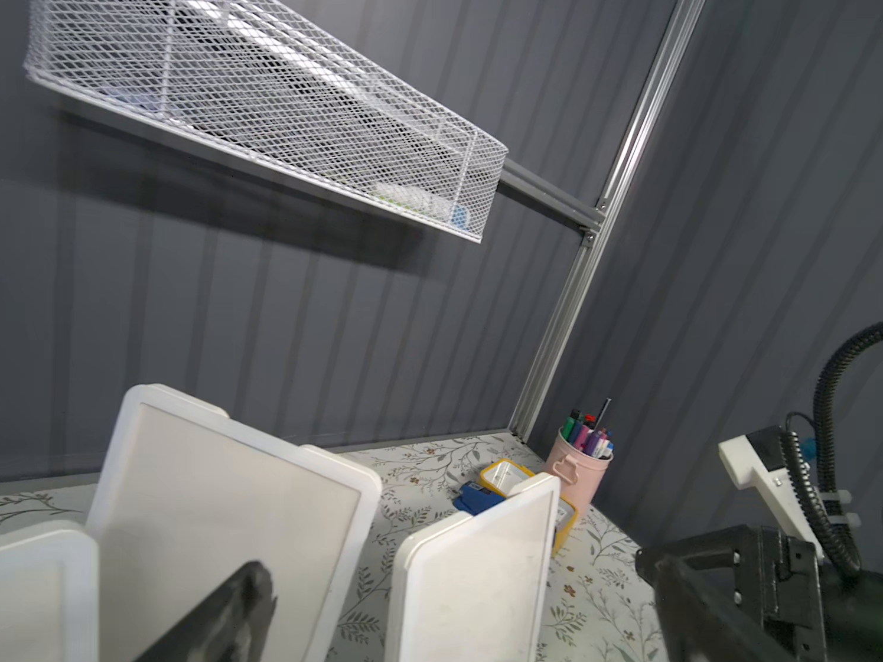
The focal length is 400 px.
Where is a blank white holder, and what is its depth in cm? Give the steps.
Position in the image: (213, 498)
Edges: (89, 518), (341, 603)
Apparent span = sqrt((341 - 89)^2 + (603 - 518)^2) = 266 px
Actual span: about 16.2 cm
Depth = focal length * actual span / apparent span = 400 * 16.2 / 266 = 24.4 cm
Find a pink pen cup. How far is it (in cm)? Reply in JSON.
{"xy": [572, 466], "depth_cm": 63.1}
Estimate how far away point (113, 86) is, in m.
0.254
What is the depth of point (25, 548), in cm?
13.8
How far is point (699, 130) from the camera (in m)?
0.682
